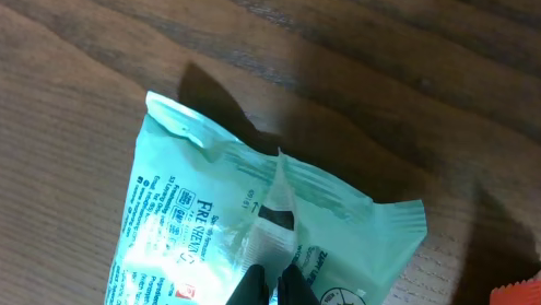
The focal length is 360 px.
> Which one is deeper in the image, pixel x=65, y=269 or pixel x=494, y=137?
pixel x=65, y=269
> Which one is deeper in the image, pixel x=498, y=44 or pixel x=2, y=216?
pixel x=2, y=216
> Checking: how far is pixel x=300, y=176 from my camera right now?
about 0.103 m
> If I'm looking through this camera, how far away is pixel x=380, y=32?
about 0.095 m
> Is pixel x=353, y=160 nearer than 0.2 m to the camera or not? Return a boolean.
true
